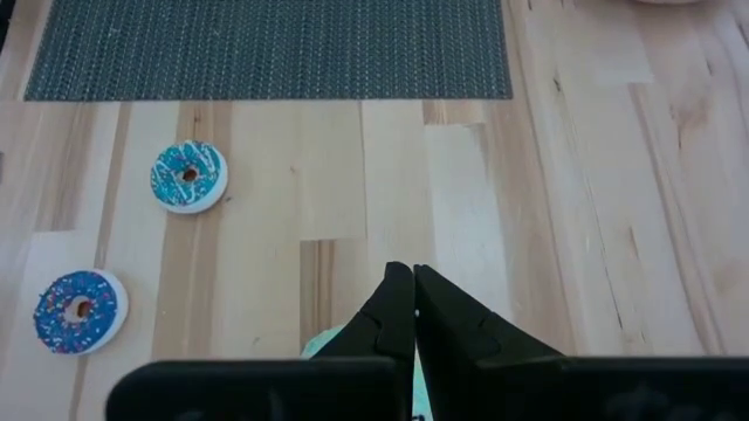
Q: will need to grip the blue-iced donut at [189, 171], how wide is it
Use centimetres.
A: My estimate is 4.7 cm.
